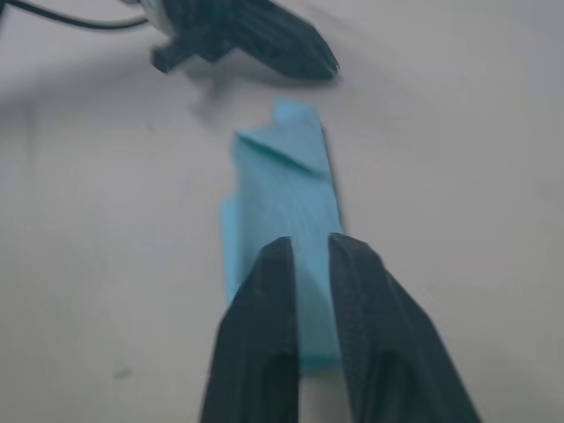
Quick sanity check: the surface at (344, 83) more than 91 mm out from the camera?
yes
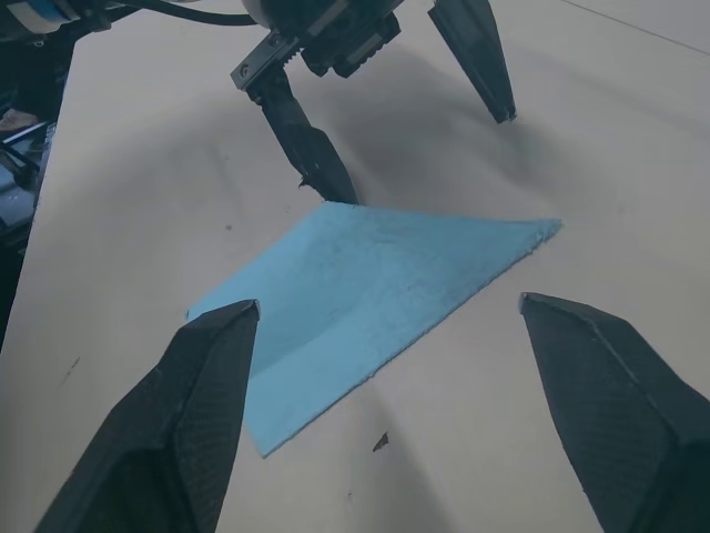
Quick sanity check: the surface at (597, 202) more than 300 mm out from the camera?
no
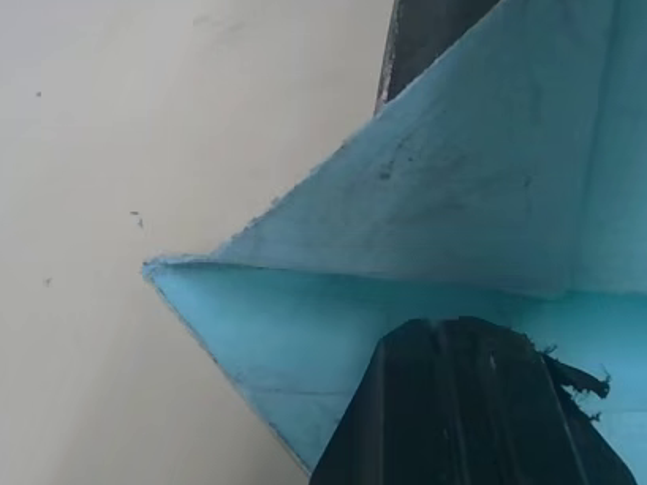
Quick sanity check: the surface at (639, 225) more than 100 mm out from the camera?
no
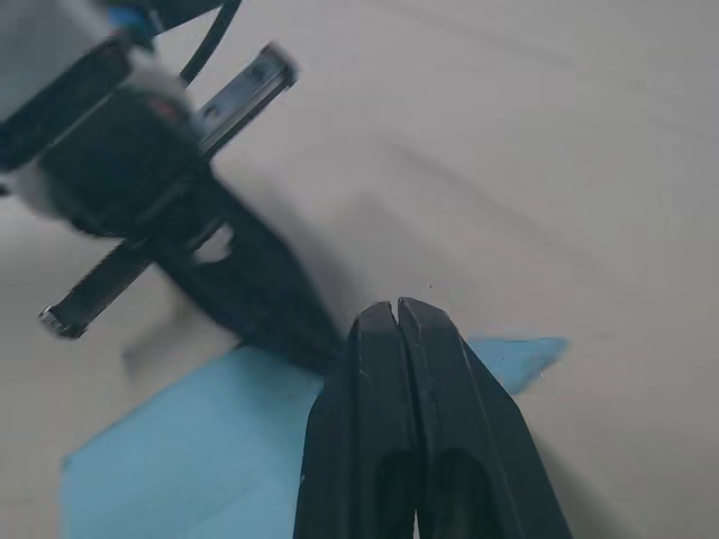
Quick sanity check: the surface at (130, 231) more than 60 mm out from the camera?
yes
